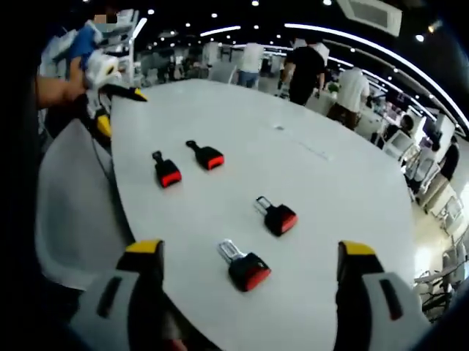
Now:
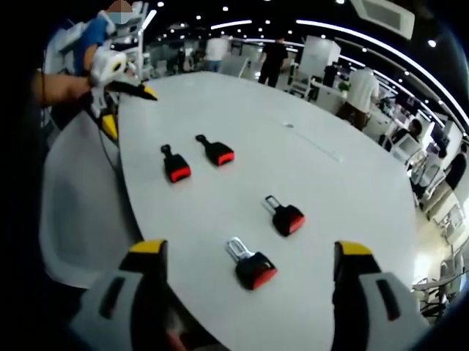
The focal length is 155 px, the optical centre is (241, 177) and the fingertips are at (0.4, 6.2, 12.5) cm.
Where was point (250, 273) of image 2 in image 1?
[243, 274]
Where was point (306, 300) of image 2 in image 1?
[303, 300]
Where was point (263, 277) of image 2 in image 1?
[257, 278]
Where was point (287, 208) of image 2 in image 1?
[279, 208]
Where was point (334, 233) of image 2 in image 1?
[329, 232]
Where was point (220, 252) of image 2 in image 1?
[212, 254]
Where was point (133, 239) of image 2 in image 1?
[126, 244]
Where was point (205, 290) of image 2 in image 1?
[199, 293]
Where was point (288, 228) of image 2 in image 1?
[280, 228]
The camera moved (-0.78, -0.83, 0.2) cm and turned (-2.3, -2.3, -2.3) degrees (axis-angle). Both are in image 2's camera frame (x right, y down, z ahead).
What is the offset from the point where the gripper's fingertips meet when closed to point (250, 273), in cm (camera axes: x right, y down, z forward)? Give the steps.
In image 1: (243, 274)
Lens distortion: too large to triangulate
Depth ≈ 19.0 cm
Right of the camera ≈ 1.3 cm
Down from the camera ≈ 13.7 cm
Offset = (right, down, depth) - fingertips = (1.3, 13.7, 19.0) - (0.4, 6.2, 12.5) = (0.9, 7.5, 6.5) cm
Is that point where the fingertips would close? no
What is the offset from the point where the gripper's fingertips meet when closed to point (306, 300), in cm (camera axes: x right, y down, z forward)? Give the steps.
In image 1: (303, 300)
Lens distortion: too large to triangulate
Depth ≈ 17.8 cm
Right of the camera ≈ 10.8 cm
Down from the camera ≈ 20.3 cm
Offset = (right, down, depth) - fingertips = (10.8, 20.3, 17.8) - (0.4, 6.2, 12.5) = (10.4, 14.1, 5.3) cm
Is that point where the fingertips would close? no
